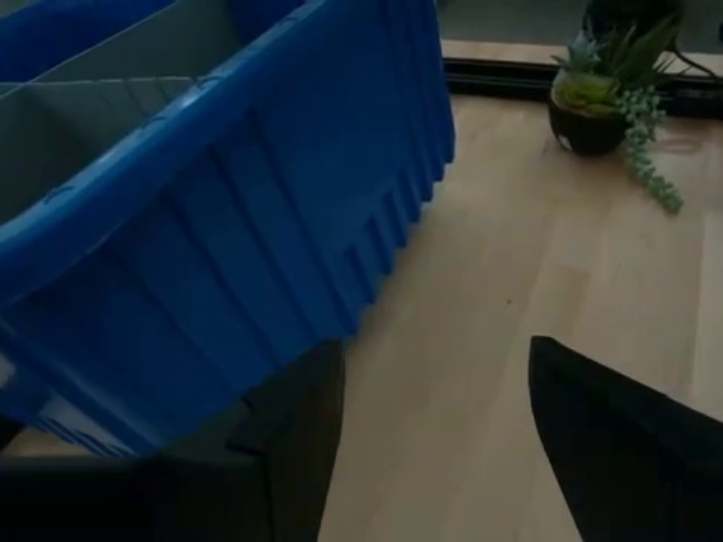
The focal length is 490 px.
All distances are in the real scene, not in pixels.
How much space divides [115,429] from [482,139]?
1.696 feet

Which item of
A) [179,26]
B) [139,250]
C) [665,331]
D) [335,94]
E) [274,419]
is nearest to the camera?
[274,419]

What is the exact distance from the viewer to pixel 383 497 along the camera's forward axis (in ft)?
1.039

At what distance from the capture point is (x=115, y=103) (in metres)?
0.315

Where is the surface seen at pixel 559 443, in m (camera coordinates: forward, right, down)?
(0.089, 0.037, 0.033)

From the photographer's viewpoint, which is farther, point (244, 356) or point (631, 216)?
point (631, 216)

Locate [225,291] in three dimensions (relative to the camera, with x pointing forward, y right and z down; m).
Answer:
(0.229, -0.062, 0.009)

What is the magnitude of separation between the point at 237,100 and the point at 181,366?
11.5 centimetres

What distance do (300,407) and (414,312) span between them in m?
0.357

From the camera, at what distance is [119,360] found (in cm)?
19.6

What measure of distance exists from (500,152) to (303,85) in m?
0.377

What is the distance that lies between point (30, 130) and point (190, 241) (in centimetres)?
24.7

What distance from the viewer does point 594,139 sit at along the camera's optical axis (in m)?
0.513

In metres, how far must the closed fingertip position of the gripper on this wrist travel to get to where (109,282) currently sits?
0.130

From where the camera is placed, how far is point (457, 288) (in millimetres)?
435

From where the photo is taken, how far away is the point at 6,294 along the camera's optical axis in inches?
5.73

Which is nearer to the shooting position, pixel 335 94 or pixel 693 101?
pixel 335 94

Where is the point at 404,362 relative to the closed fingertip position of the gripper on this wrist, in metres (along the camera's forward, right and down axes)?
(0.281, 0.017, 0.053)

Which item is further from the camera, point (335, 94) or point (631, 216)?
point (631, 216)

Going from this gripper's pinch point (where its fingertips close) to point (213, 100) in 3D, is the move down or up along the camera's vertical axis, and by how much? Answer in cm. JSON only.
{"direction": "up", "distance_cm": 8.5}

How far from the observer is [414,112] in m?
0.388

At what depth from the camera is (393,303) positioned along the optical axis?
1.431 ft

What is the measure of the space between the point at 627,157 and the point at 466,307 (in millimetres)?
254

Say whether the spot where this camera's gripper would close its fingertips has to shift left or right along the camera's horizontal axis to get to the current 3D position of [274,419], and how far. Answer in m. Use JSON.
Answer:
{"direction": "left", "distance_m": 0.030}

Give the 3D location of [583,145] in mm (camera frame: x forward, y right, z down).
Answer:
(524, 247, -140)

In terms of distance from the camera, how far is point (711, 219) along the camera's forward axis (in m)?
0.440

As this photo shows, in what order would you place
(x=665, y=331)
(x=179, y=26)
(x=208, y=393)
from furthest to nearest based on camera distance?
(x=179, y=26) → (x=665, y=331) → (x=208, y=393)
